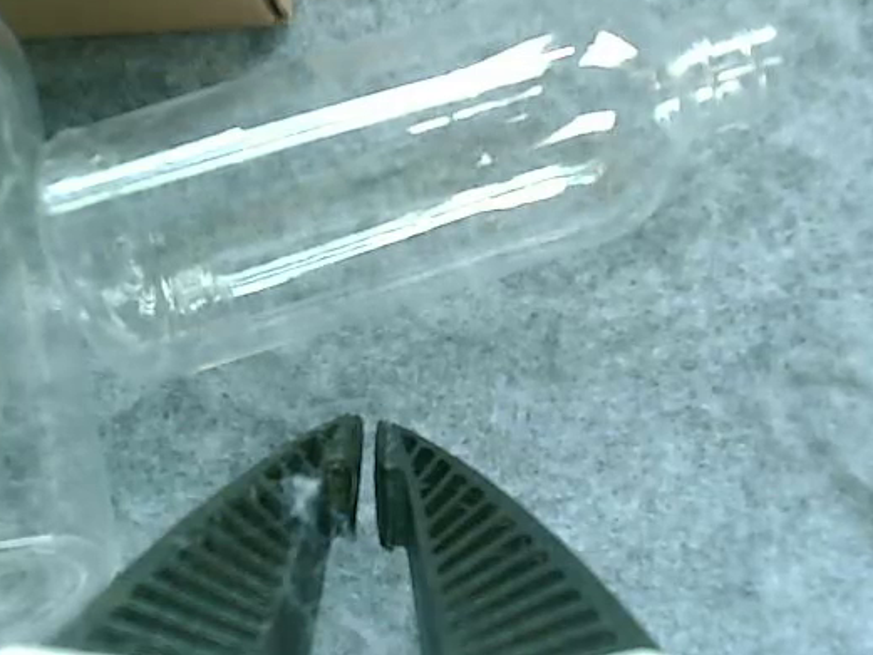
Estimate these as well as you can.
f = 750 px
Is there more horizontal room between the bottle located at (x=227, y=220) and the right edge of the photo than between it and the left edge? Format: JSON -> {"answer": "yes"}
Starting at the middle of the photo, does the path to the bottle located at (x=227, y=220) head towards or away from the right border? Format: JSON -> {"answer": "away from"}
